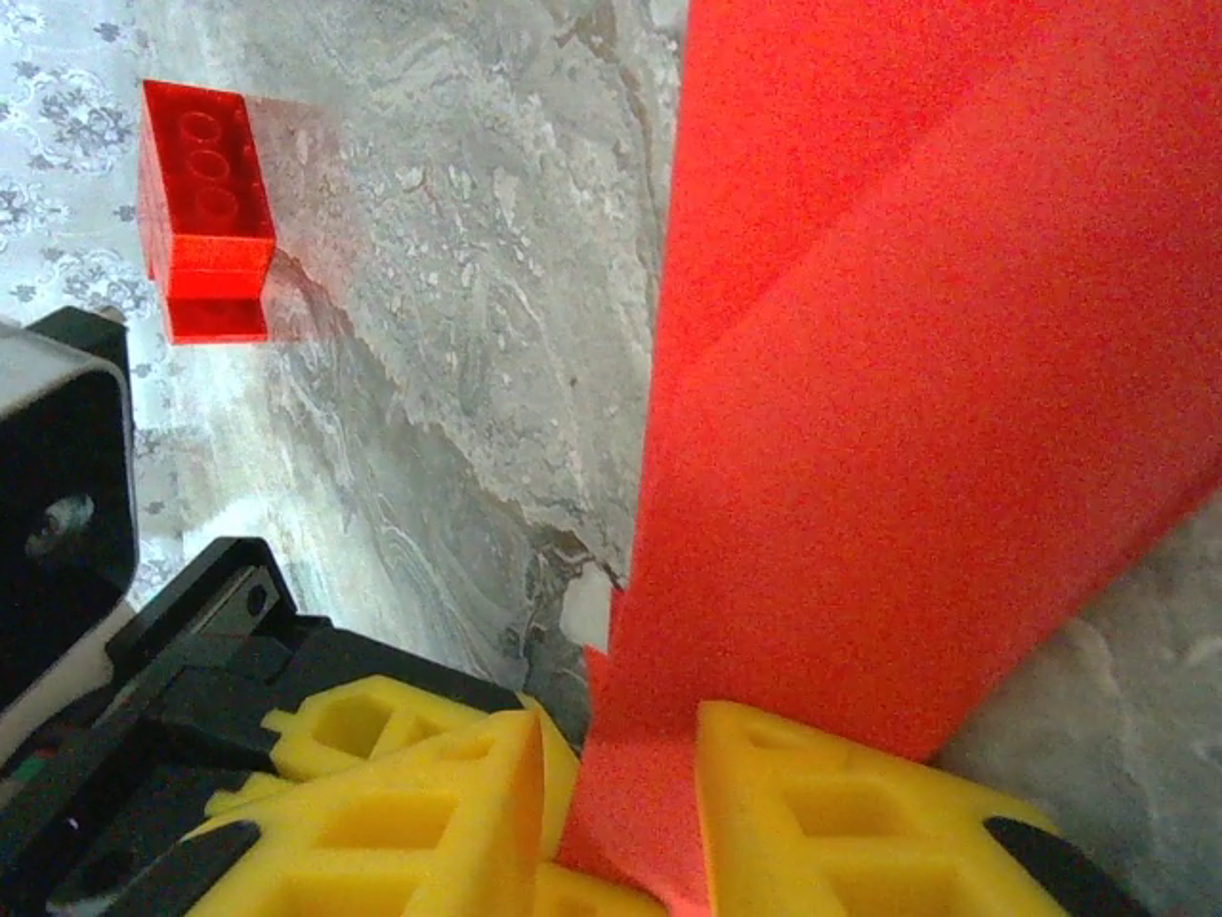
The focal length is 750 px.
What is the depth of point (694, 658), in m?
0.087
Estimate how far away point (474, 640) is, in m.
0.165
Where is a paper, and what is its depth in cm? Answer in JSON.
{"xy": [898, 383], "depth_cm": 6.4}
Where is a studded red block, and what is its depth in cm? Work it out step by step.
Pixel: (201, 211)
Endpoints: (203, 88), (216, 341)
Apparent span = sqrt((216 - 203)^2 + (341 - 88)^2) = 253 px
Real span ≈ 9.1 cm
Distance from the camera = focal length * real span / apparent span = 750 * 9.1 / 253 = 27.0 cm
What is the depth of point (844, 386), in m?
0.067
